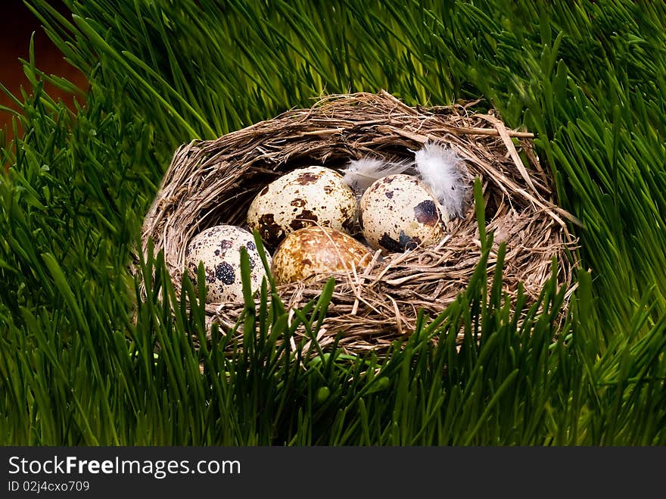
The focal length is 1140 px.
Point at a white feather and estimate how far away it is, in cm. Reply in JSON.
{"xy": [444, 177], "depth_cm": 33.0}
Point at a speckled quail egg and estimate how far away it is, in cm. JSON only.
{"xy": [303, 204], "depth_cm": 33.7}
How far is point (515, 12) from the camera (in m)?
0.362
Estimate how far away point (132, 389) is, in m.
0.263
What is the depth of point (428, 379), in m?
0.262
